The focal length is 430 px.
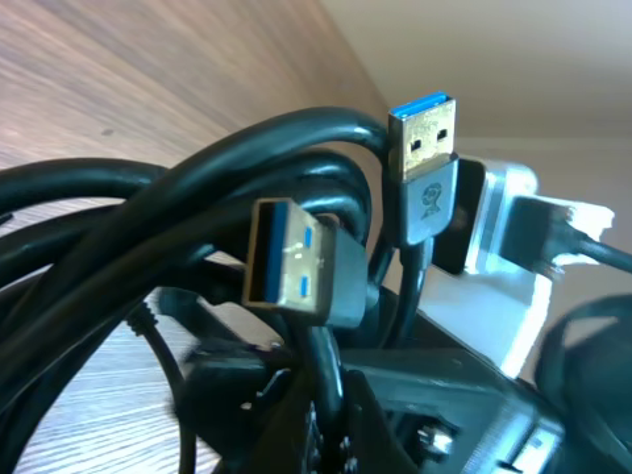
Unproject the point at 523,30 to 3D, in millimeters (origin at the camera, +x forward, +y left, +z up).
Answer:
(570, -284, 283)

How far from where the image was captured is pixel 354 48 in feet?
2.192

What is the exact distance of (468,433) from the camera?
0.374ft

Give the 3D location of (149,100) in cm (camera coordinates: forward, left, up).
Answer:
(35.1, 13.5, 11.1)

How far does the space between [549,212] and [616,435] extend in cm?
8.6

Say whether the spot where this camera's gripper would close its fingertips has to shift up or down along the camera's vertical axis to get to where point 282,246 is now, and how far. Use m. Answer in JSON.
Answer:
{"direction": "up", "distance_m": 0.032}

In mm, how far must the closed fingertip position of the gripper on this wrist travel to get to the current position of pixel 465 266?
76

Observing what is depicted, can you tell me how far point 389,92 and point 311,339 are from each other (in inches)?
30.26

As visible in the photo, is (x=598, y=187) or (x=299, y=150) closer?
(x=299, y=150)

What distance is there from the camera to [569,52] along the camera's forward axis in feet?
1.955

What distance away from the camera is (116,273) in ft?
0.261

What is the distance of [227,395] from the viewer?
98mm

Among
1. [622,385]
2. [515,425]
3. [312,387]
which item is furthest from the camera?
[622,385]

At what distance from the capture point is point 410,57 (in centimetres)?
66.8

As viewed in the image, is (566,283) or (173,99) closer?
(173,99)

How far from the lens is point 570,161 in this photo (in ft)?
2.642

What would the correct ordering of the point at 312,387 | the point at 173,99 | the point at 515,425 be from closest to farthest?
the point at 312,387 < the point at 515,425 < the point at 173,99

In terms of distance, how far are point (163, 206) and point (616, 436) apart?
0.171 meters

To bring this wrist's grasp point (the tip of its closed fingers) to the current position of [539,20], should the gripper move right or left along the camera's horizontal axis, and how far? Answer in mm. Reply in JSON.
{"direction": "right", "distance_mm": 291}

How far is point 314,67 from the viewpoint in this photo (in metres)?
0.574

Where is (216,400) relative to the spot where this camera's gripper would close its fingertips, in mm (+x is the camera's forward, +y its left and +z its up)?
(3, 26, -3)

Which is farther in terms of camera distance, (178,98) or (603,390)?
(178,98)

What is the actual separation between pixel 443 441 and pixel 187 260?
83 millimetres

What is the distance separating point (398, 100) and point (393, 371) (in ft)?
2.528

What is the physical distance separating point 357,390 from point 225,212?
4.2cm

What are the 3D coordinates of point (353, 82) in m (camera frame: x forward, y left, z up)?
(0.688, -0.061, 0.250)

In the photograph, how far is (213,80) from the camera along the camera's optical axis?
16.31 inches
